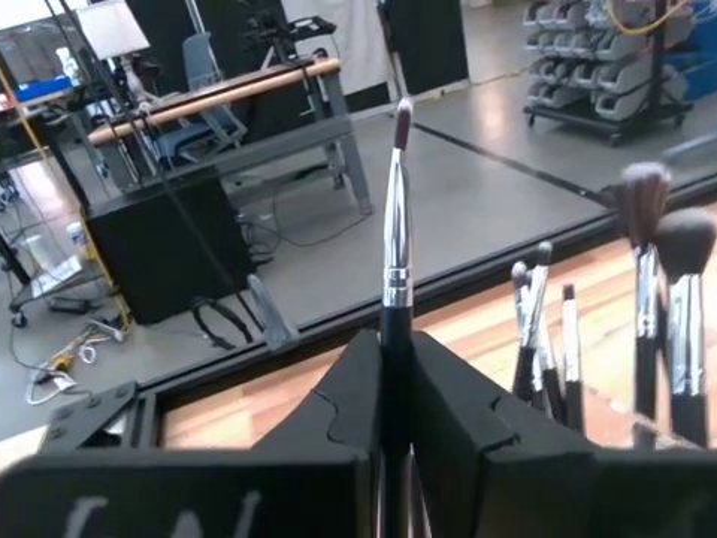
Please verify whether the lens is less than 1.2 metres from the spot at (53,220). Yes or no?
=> No.
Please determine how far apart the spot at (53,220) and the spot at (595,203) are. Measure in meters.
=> About 3.06 metres.
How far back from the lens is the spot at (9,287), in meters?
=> About 2.95 metres.
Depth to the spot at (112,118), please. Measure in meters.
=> About 2.24 metres.
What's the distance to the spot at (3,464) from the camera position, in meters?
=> About 0.32 metres.
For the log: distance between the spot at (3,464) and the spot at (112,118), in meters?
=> About 2.28 metres.
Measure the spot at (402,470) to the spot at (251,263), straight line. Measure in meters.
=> About 2.29 metres.
